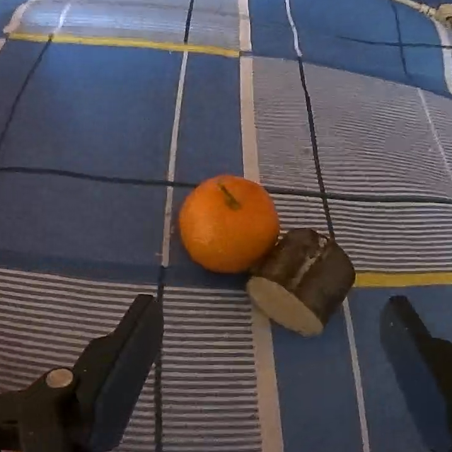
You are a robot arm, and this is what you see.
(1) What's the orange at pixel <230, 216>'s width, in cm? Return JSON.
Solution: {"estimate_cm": 3.8}
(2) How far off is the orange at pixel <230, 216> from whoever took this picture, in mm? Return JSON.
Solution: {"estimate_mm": 141}
